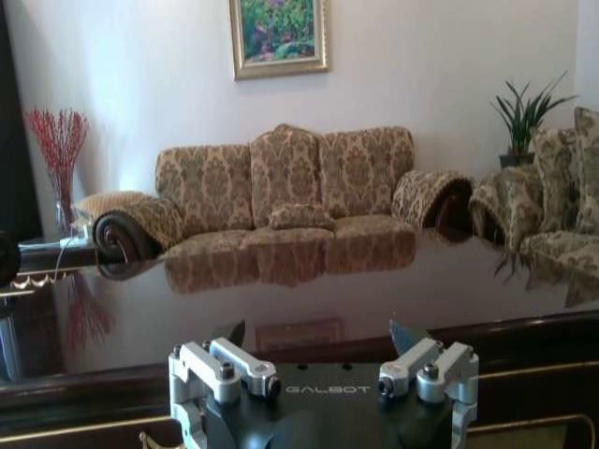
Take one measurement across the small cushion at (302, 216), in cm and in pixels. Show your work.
True span ≈ 38.7 cm
Edge pixels: (271, 216), (330, 217)
Apparent span = √((330 - 271)² + (217 - 216)²) = 59 px
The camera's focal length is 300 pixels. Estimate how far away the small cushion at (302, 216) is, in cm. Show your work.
Depth = focal length · true span / apparent span = 300 · 38.7 / 59 = 196.8 cm
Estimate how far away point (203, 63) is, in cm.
257.7
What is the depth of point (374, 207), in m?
2.371
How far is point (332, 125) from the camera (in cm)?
267.8
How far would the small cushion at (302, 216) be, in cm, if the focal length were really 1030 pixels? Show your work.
Depth = focal length · true span / apparent span = 1030 · 38.7 / 59 = 675.6 cm
